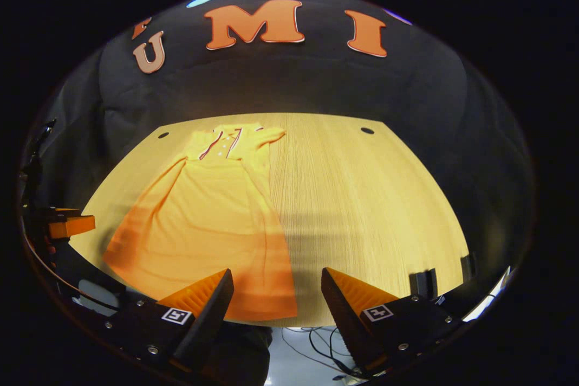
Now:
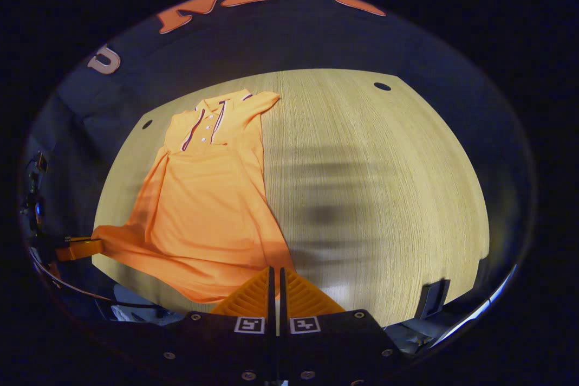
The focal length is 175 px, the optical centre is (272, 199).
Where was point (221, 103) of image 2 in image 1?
[237, 130]
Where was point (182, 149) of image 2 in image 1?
[199, 158]
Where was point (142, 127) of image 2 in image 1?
[158, 137]
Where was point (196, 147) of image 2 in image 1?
[212, 159]
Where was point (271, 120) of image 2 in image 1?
[277, 147]
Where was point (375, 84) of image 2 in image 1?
[362, 128]
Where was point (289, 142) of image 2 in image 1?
[291, 165]
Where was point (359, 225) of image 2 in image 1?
[344, 223]
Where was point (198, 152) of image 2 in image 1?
[214, 162]
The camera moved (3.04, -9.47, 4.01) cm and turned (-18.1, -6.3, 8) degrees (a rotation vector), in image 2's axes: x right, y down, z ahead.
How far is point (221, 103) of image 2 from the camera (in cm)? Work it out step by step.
In image 1: (237, 130)
Lens distortion: too large to triangulate
Depth by eye ~ 38.1 cm
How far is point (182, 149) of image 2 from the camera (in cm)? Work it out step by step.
In image 1: (199, 158)
Lens distortion: too large to triangulate
Depth by eye ~ 33.4 cm
